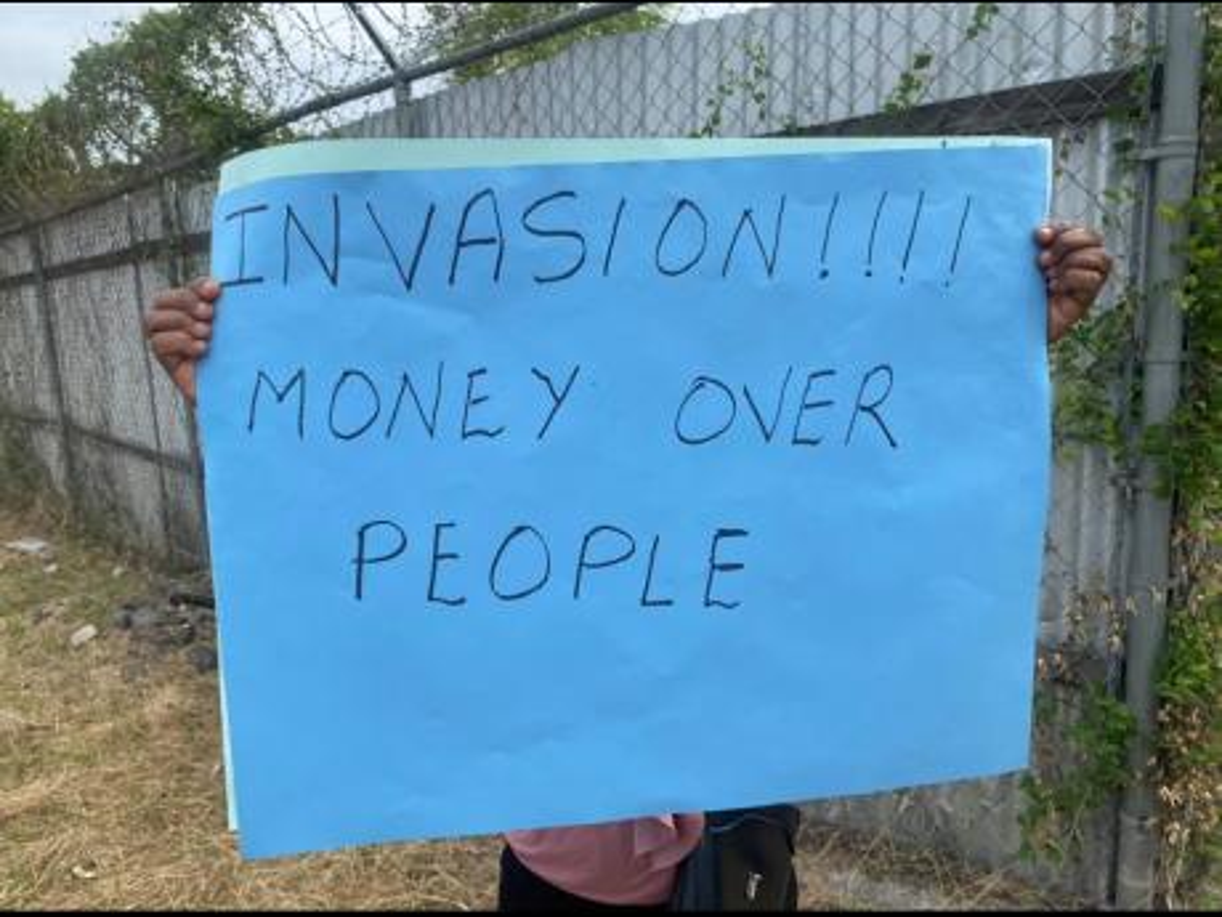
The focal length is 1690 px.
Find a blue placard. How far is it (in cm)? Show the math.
Location: (622, 485)
Opposite edges: (216, 564), (1045, 405)
Size in the image = sqrt((1045 - 216)^2 + (564 - 405)^2) = 844 px
Actual size: about 70.3 cm
Distance = focal length * actual size / size in the image = 1690 * 70.3 / 844 = 140.8 cm
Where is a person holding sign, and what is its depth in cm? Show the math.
Location: (662, 838)
Opposite edges: (503, 854), (1109, 272)
Size in the image = sqrt((1109 - 503)^2 + (854 - 272)^2) = 840 px
Actual size: about 76.8 cm
Distance = focal length * actual size / size in the image = 1690 * 76.8 / 840 = 154.5 cm
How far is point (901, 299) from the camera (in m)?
1.429
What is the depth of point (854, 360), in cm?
142.2
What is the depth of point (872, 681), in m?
1.450
